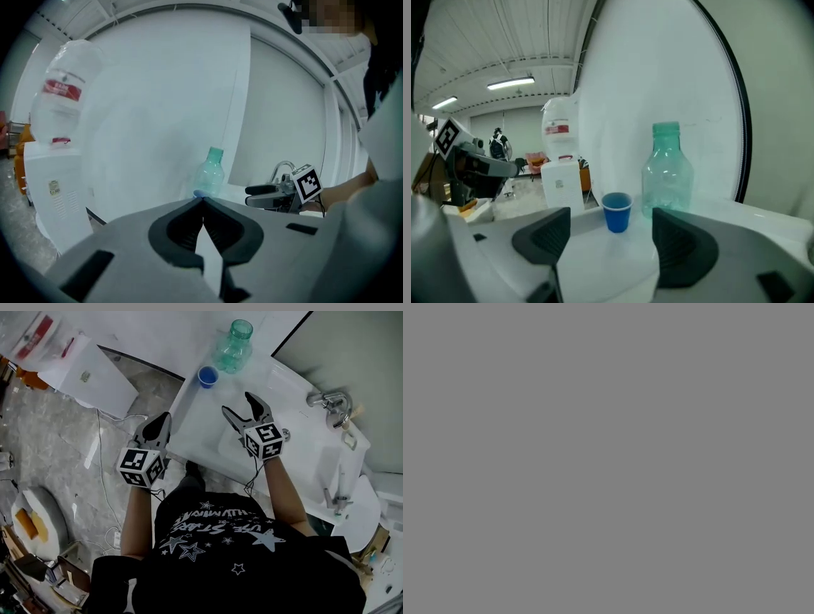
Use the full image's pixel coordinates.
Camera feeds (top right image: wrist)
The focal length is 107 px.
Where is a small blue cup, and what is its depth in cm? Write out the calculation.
Location: (617, 210)
Edge pixels: (603, 213), (630, 213)
Span in pixels = 630 − 603 = 27 px
True span ≈ 5.5 cm
Depth = focal length × true span ÷ span in pixels = 107 × 5.5 ÷ 27 = 21.8 cm
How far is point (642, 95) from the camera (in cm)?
44.1
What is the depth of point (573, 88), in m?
2.89
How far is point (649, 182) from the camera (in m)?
0.24
